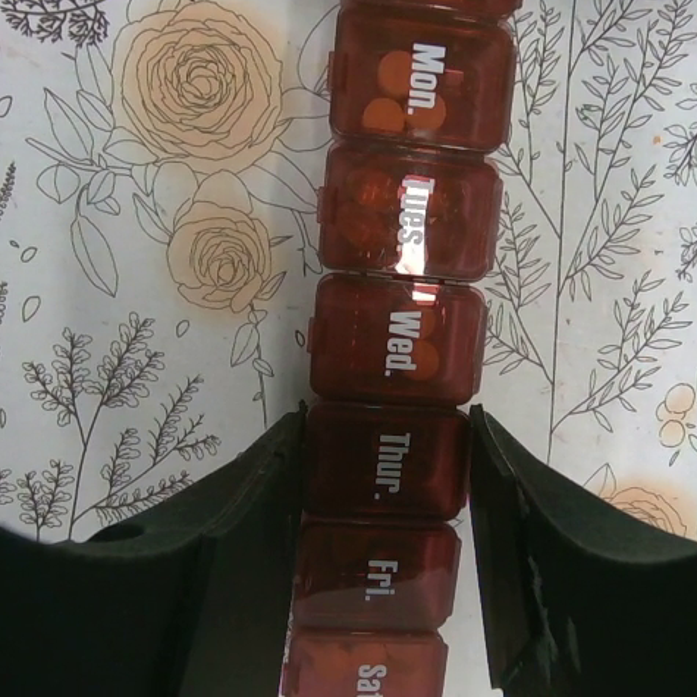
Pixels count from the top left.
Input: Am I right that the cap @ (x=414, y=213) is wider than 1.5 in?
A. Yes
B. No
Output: B
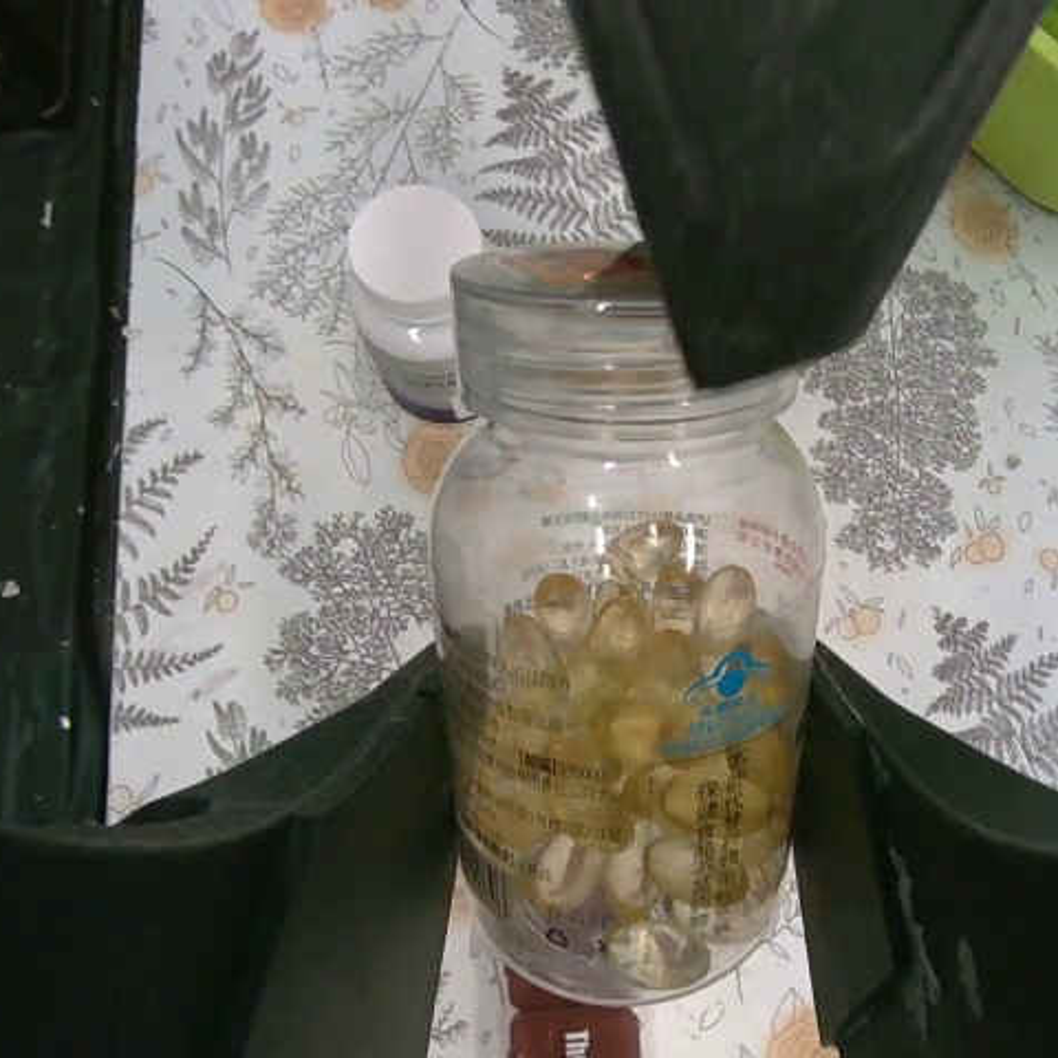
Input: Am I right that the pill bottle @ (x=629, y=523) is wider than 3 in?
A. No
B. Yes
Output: A
